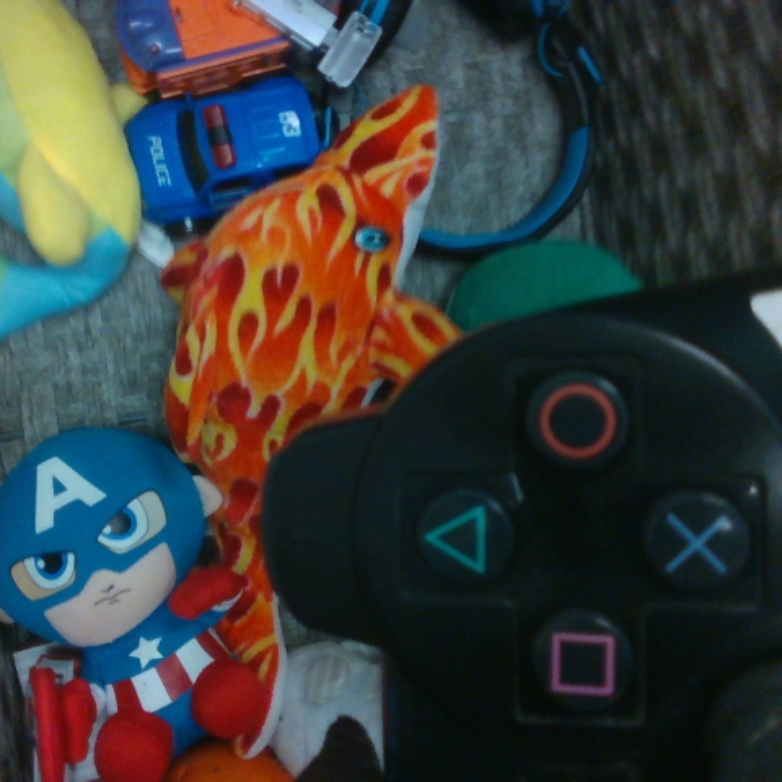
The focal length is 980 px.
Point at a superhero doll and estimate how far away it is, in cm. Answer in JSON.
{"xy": [116, 611], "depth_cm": 42.2}
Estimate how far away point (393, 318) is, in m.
0.46
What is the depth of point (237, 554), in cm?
47.7
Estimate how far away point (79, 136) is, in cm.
45.9
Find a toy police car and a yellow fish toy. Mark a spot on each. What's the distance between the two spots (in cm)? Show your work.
Toy police car: pixel (222, 147), depth ≈ 48.5 cm
Yellow fish toy: pixel (43, 147), depth ≈ 45.1 cm
Difference in the image plane ≈ 7.9 cm
Depth difference = 48.5 − 45.1 = 3.4 cm
Straight-line distance = √(difference in the image plane² + depth difference²) = √(7.9² + 3.4²) = 8.6 cm
